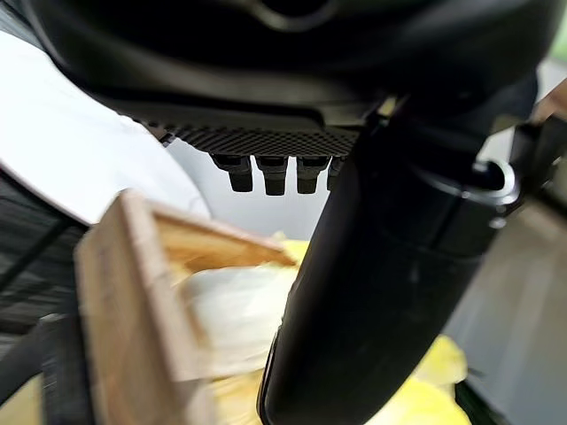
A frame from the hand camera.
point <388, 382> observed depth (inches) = 2.5
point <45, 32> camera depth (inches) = 1.8
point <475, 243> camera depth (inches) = 1.9
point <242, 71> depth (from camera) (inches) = 1.9
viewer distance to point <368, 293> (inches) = 2.1
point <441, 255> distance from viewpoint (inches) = 1.9
